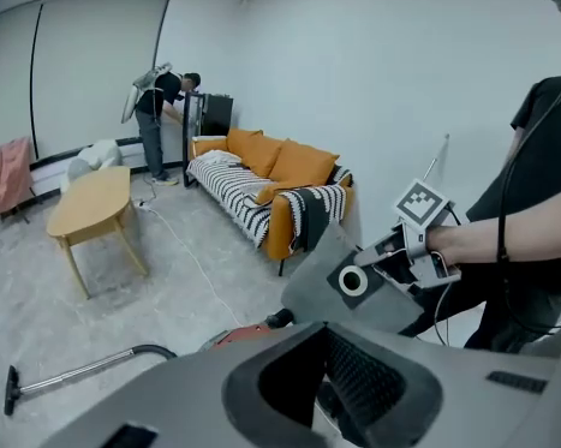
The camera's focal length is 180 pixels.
| pixel [156, 216] depth value | 1.58 metres |
| pixel [194, 276]–pixel [317, 159] distance | 1.12 metres |
| measured depth of pixel [171, 226] | 1.49 metres |
| pixel [174, 354]–pixel [288, 275] distance | 0.79 metres |
| distance camera to pixel [194, 276] | 1.10 metres |
| pixel [288, 275] depth beyond pixel [186, 286] | 0.16 metres |
